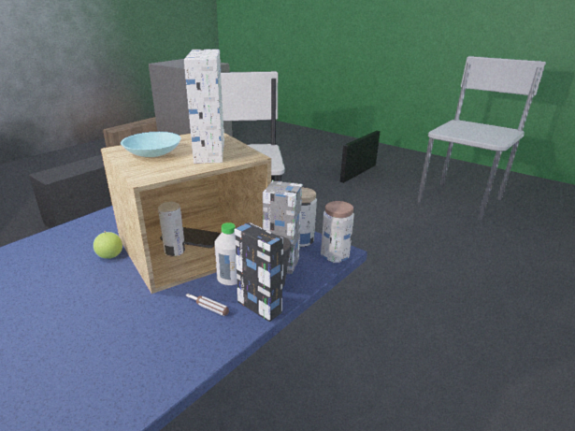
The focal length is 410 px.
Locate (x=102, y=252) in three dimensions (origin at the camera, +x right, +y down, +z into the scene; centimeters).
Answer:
(-46.5, 9.4, 100.2)

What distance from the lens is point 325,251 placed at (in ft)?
3.427

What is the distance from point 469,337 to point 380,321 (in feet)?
1.135

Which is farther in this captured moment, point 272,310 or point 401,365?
point 401,365

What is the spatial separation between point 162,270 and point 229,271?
0.577 ft

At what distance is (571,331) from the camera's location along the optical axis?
1753 millimetres

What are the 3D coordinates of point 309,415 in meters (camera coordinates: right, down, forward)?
(0.069, 0.657, 1.339)

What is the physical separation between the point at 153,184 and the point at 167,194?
34.3 centimetres

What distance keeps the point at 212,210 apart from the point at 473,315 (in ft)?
4.083

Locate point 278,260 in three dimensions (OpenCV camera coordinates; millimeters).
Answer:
(-19, 87, 797)

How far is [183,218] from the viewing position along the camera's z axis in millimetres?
1212

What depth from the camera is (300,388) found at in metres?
1.434

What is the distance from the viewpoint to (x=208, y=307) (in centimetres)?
86.2

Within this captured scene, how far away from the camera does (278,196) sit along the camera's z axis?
91.7 centimetres

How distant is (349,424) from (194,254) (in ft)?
2.521

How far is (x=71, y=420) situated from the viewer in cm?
62.2

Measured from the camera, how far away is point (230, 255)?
917 millimetres

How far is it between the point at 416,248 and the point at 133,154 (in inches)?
68.23

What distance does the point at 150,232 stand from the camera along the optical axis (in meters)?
1.142
